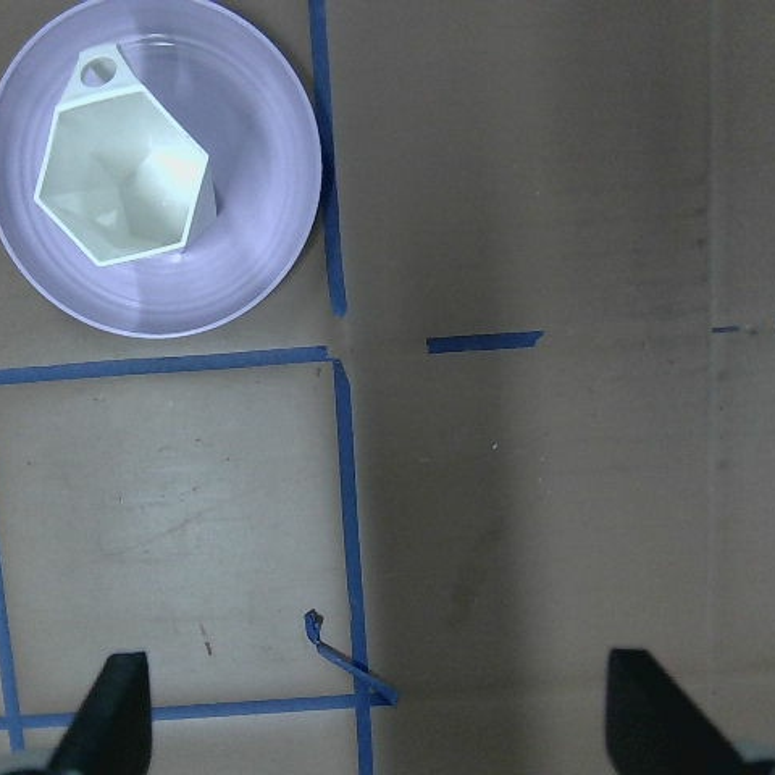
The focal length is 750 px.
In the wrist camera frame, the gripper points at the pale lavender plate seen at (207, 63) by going up.
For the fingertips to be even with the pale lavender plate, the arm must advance 31 cm.
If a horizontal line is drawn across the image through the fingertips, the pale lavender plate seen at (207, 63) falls above it.
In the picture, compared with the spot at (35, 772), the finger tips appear higher.
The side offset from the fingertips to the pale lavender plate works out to 8 cm left.
